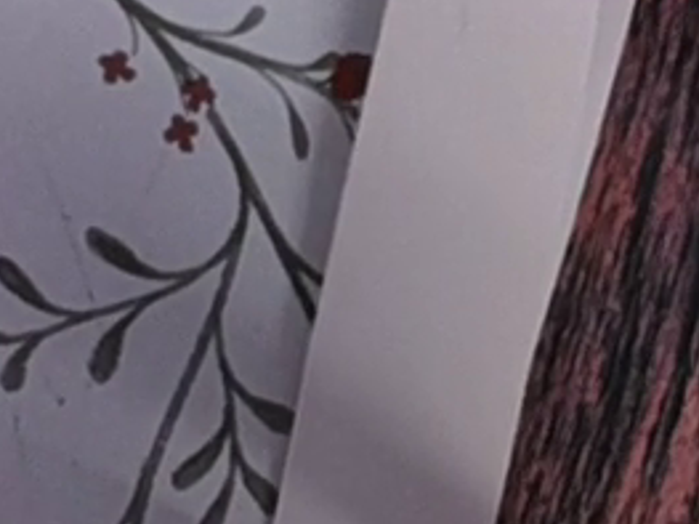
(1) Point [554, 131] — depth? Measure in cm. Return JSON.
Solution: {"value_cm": 11.7}
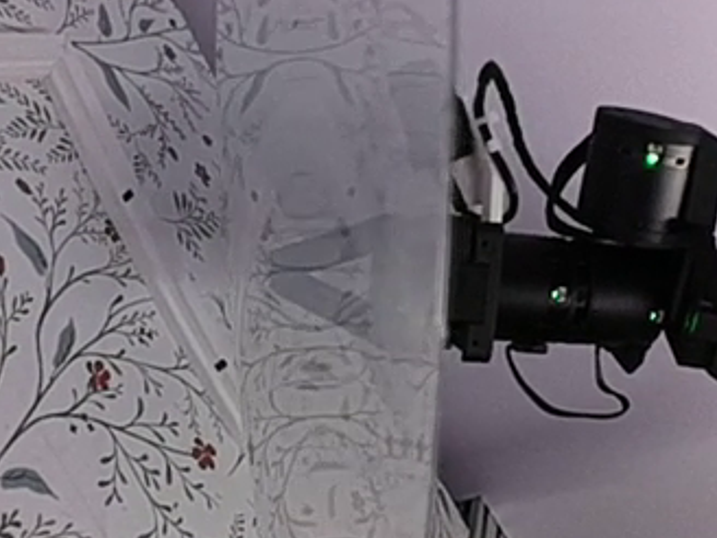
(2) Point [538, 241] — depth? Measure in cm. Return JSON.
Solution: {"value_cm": 36.6}
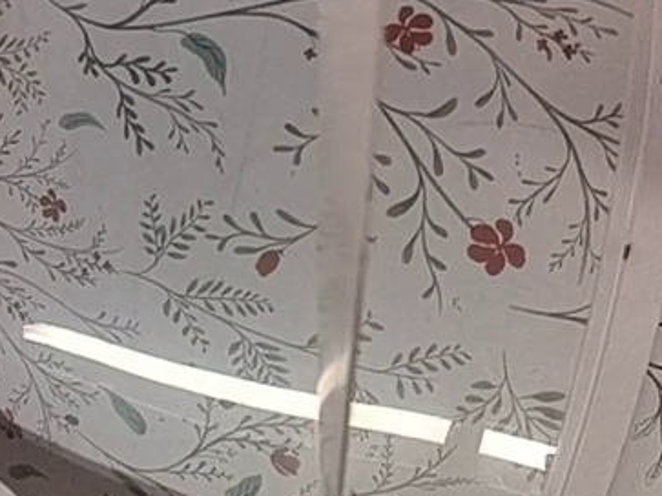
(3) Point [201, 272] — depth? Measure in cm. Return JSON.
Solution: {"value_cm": 23.1}
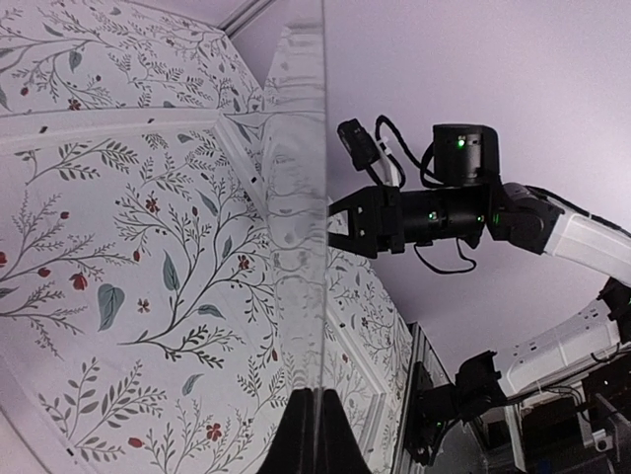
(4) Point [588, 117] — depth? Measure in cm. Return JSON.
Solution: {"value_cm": 44.6}
